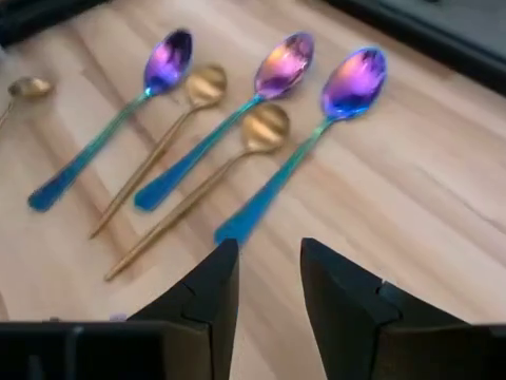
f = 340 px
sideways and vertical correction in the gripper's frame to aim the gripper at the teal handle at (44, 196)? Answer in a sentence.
Shift 16.4 cm left and 4.1 cm down.
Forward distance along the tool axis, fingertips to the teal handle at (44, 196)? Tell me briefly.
Around 15.0 cm to go.
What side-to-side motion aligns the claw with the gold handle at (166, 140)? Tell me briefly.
For the gold handle at (166, 140): 7.4 cm left.
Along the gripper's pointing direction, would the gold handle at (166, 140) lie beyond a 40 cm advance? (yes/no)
no
